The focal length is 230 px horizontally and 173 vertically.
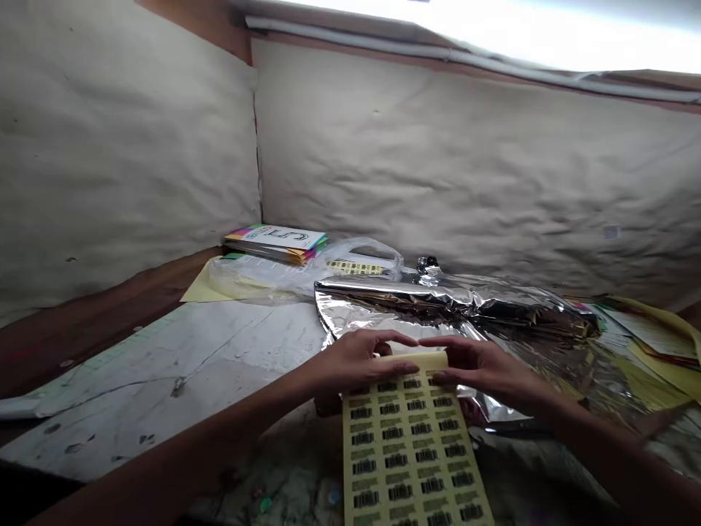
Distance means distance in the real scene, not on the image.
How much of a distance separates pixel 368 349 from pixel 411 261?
0.438 metres

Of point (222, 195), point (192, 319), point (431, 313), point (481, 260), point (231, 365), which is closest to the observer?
point (231, 365)

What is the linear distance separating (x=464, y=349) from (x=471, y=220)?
1.320ft

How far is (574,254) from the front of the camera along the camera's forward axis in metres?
0.499

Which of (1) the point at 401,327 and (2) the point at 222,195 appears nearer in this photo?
(1) the point at 401,327

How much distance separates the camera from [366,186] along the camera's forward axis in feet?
1.783

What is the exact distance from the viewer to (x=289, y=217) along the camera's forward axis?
67.5cm

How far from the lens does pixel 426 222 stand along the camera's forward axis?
56.5 centimetres

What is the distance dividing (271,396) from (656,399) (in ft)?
1.961

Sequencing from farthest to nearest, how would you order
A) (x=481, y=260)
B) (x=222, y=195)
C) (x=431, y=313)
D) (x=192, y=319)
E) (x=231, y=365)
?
(x=481, y=260) > (x=222, y=195) > (x=431, y=313) > (x=192, y=319) > (x=231, y=365)

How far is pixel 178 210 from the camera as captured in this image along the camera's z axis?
1.457ft

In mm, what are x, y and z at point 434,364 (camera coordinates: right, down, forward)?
(109, 172, 281)

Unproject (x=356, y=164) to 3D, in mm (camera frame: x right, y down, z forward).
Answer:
(17, -294, 516)

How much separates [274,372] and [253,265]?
0.315 m

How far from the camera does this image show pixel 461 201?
1.662ft

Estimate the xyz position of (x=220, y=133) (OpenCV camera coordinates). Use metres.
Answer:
(-0.234, -0.316, 0.455)

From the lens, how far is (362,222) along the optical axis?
61.7 cm

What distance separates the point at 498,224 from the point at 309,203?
0.483m

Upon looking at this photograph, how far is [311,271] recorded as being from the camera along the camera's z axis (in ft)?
1.687

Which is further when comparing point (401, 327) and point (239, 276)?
point (239, 276)

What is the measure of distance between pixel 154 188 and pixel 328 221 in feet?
1.139

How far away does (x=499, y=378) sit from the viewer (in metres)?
0.231

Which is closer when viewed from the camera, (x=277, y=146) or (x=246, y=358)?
(x=246, y=358)
